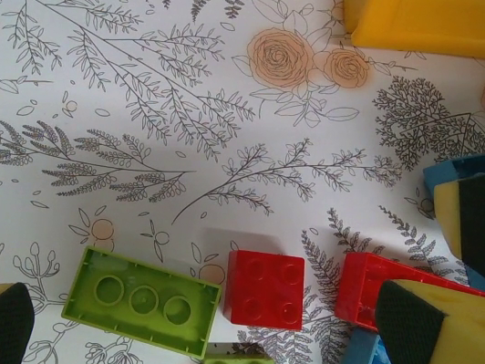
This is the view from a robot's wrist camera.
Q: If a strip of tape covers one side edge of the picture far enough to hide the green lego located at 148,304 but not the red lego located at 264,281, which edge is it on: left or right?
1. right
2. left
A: 2. left
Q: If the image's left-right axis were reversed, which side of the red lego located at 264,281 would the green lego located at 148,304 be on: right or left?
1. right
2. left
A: 1. right
